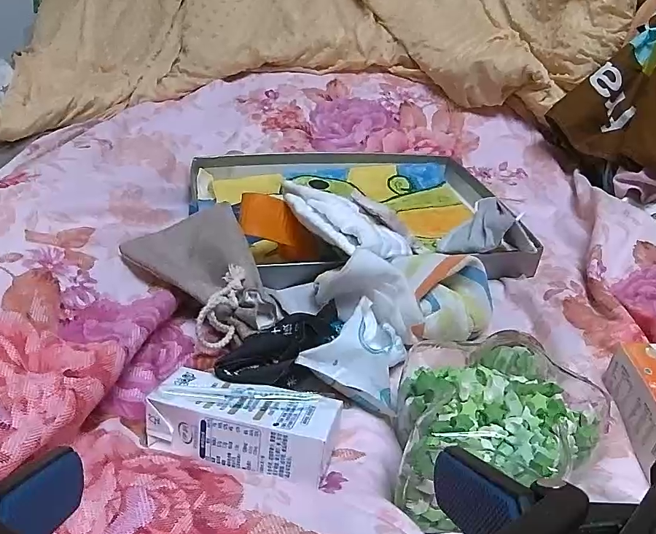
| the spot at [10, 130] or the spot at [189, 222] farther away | The spot at [10, 130] |
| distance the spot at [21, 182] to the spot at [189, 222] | 17.2 centimetres |
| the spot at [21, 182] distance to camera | 45.4 centimetres |
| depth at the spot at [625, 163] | 67.3 centimetres |
